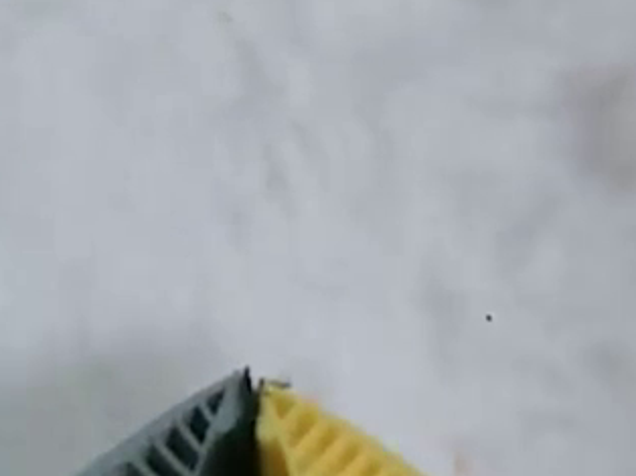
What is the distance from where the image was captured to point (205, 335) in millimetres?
147

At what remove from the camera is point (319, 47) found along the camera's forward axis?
0.520 feet

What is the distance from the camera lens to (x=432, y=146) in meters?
0.154

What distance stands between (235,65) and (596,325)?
7.4 centimetres

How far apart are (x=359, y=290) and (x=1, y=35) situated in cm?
7.6

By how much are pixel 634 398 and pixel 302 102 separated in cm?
7.3

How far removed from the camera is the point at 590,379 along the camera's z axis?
14.5 cm

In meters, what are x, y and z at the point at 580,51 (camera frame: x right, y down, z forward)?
(0.045, -0.032, 0.158)

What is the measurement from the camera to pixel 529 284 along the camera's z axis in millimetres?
149

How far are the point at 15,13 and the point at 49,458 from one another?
0.076 m

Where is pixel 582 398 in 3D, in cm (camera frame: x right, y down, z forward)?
(4.2, 2.5, 14.4)

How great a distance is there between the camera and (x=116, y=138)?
0.507 feet

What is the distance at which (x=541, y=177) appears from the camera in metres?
0.153

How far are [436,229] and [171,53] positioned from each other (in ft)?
0.180

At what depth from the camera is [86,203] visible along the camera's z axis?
152 mm

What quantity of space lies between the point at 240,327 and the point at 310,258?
16 millimetres

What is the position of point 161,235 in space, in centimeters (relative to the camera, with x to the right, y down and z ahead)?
(-2.6, 0.0, 15.0)

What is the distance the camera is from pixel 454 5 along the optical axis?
0.160 m
